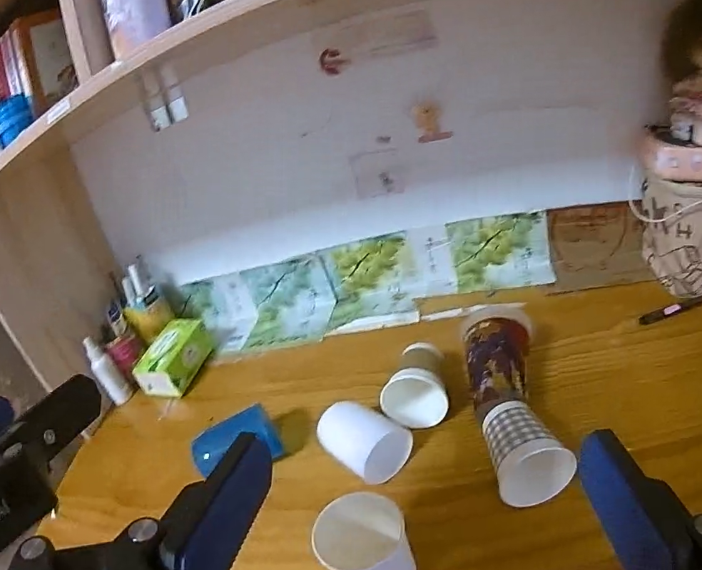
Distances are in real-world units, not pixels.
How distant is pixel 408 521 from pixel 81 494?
50.7cm

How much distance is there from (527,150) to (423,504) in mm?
480

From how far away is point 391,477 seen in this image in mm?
415

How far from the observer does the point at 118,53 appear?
0.331 metres

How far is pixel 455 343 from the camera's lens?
0.565m

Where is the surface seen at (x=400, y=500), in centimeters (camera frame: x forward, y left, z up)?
(38.7, -4.2, -20.6)

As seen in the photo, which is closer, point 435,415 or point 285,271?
point 435,415

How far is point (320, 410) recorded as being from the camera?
21.15 inches

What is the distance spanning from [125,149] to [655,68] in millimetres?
844

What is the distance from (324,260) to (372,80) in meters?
0.295

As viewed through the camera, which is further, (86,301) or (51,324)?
(86,301)

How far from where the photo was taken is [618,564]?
25.1cm

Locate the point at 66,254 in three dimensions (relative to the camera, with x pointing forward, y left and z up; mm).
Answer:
(673, 515, 63)

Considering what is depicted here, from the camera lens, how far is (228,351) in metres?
0.728

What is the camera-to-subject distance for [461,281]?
68.7cm

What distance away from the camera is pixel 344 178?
0.645 metres

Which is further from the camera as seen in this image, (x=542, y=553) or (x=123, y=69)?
(x=123, y=69)

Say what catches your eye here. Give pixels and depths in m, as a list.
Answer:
- checkered cup (522,458): 0.311 m
